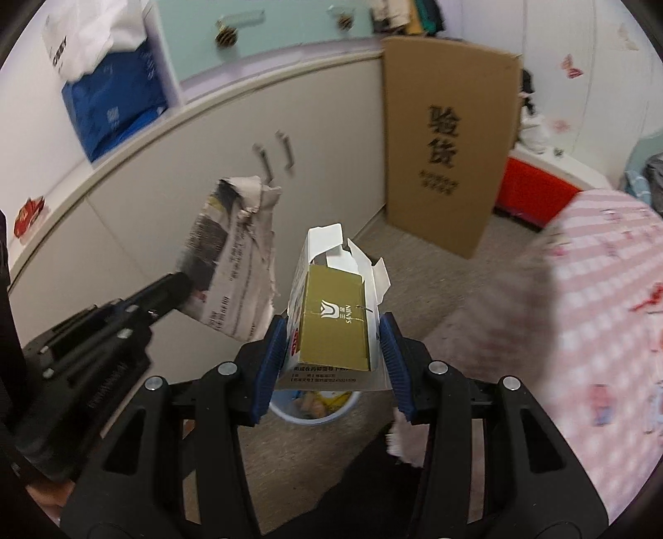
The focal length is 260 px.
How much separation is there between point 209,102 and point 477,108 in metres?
0.70

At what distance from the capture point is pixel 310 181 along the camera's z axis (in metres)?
0.69

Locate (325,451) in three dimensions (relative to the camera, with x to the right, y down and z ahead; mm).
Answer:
(-24, 577, 590)

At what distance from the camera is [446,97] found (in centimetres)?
61.0

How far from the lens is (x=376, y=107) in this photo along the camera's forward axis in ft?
2.52

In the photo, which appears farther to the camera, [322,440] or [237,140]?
[322,440]

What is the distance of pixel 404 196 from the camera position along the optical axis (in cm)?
99.9

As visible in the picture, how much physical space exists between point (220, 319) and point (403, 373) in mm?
132

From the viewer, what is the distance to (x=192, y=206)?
0.43 m

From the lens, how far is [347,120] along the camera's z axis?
0.69 meters

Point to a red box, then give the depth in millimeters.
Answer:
(534, 190), 883 millimeters

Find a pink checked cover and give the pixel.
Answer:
(601, 311)

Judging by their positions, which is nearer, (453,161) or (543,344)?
(543,344)

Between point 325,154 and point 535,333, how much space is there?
0.67 m

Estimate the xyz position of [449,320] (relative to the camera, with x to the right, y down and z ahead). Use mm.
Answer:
(182, 103, 364)

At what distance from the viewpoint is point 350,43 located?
64.9cm

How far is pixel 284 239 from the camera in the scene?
0.70 metres

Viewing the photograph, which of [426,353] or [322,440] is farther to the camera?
[322,440]

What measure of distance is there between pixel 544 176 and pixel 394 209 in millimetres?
741
